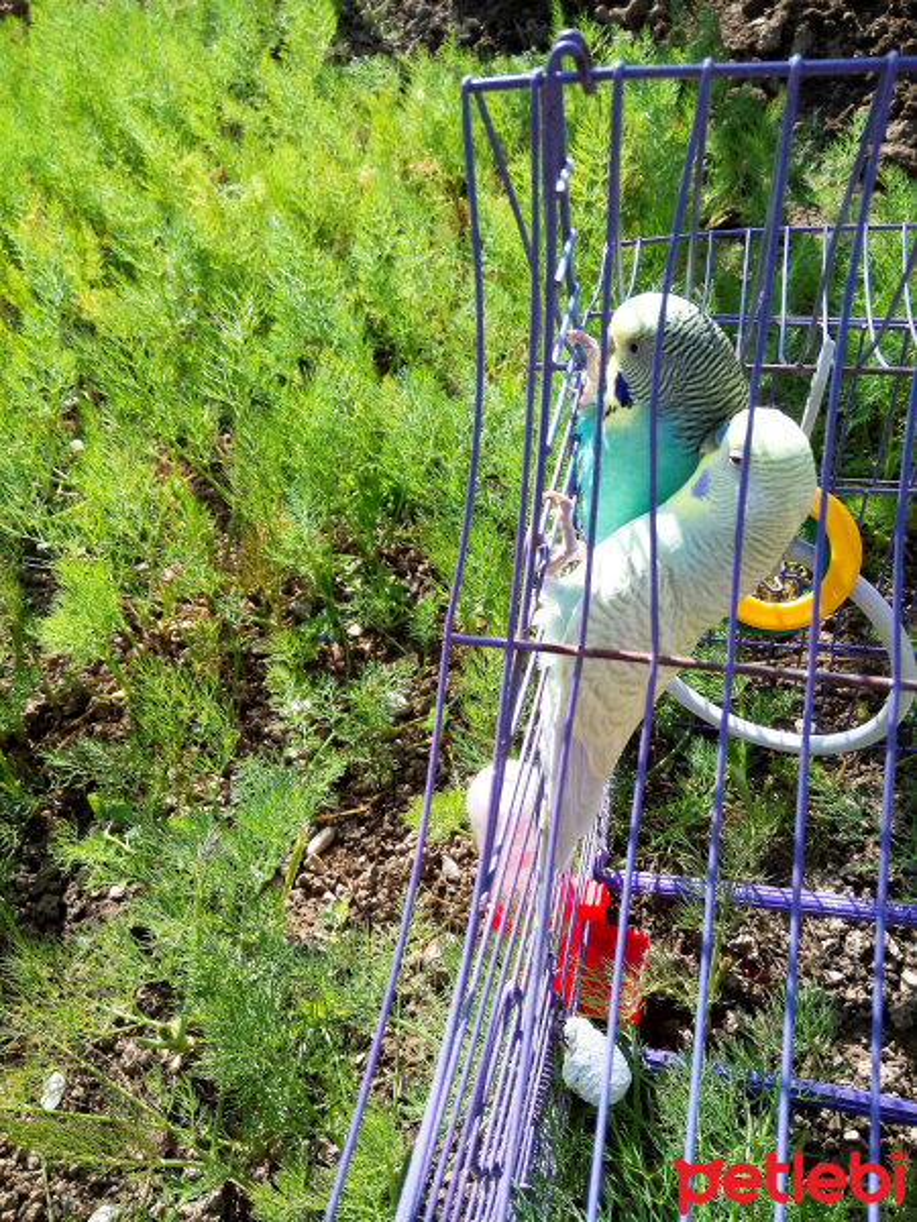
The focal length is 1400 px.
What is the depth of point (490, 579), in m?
0.656
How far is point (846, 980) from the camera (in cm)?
58.8
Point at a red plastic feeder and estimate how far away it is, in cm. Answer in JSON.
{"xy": [600, 956], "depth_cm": 57.9}
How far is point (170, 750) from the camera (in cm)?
65.1
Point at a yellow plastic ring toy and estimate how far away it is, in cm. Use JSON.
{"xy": [830, 581], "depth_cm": 50.1}
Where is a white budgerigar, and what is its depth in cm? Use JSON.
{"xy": [677, 599], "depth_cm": 43.6}
